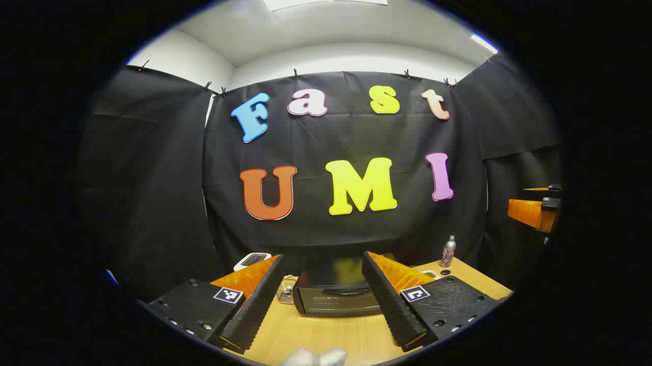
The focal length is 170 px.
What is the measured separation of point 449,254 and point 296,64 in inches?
59.30

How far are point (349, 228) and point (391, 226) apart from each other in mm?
201

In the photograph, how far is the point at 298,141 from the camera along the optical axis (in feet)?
2.551

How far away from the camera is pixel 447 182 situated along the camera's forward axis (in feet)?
2.294

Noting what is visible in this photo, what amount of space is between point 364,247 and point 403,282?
0.670 metres

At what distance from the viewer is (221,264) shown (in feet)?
2.113

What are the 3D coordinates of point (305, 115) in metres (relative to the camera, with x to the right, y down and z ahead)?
(-0.109, -0.406, 0.790)

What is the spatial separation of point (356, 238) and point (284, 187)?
42.8 cm

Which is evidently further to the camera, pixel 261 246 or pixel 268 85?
pixel 268 85

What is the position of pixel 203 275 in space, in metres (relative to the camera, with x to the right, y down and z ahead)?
(-0.615, 0.525, 0.513)

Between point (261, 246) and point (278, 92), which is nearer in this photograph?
point (261, 246)

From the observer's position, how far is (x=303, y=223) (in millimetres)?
717

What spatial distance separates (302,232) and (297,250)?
0.105 m

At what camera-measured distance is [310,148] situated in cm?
77.5

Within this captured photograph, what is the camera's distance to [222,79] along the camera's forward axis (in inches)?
31.76

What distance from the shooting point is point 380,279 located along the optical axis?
9.2 cm

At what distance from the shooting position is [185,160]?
567 mm

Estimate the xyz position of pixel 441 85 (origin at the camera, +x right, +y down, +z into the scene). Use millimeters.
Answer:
(808, -778, 715)

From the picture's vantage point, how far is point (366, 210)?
72.2 centimetres

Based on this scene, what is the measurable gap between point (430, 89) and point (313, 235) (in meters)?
1.257
